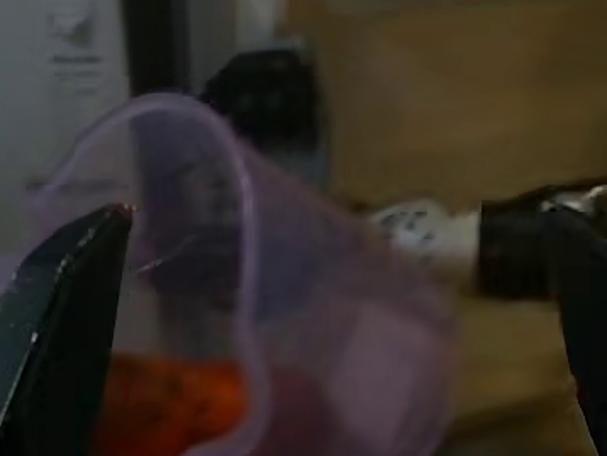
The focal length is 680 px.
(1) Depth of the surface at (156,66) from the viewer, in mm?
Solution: 446 mm
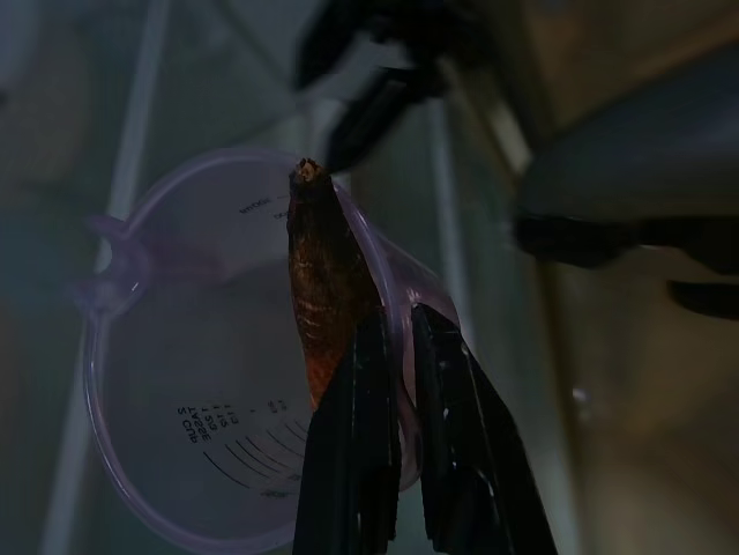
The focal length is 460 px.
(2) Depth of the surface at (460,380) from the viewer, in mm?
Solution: 78 mm
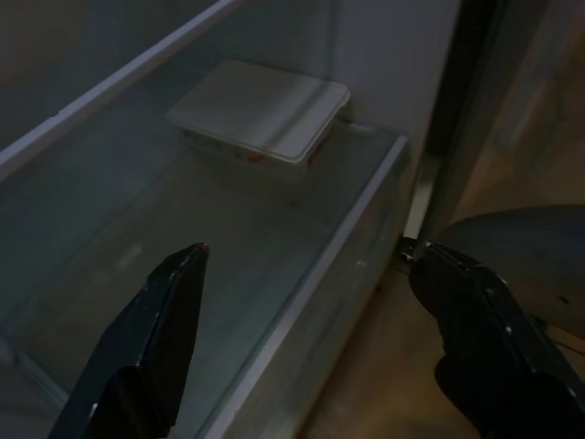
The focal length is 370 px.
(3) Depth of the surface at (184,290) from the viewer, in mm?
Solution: 85 mm
